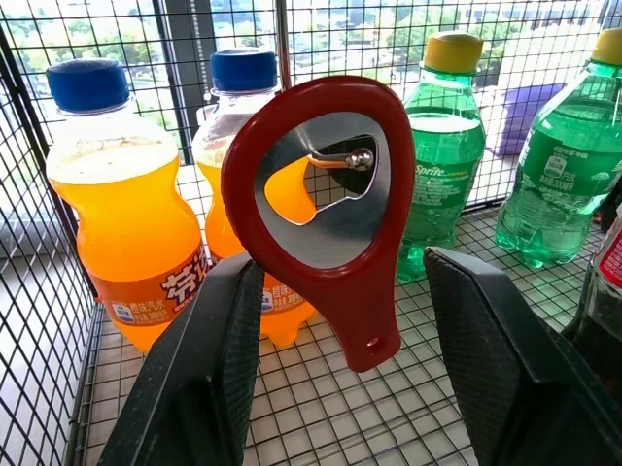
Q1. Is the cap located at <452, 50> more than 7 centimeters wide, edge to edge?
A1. No.

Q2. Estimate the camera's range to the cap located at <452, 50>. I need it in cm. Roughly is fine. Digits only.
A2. 22

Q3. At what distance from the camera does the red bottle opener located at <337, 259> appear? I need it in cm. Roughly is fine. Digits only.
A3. 9

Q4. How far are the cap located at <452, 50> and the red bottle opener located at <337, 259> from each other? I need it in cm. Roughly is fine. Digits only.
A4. 20

